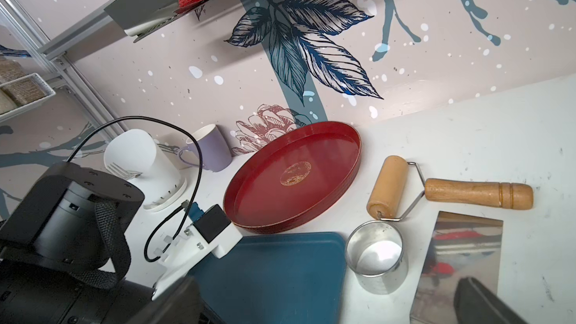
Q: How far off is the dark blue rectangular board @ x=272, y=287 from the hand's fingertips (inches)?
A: About 11.5 inches.
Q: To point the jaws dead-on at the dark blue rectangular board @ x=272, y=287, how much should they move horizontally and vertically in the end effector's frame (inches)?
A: 2.9 inches to the left, then 9.0 inches down.
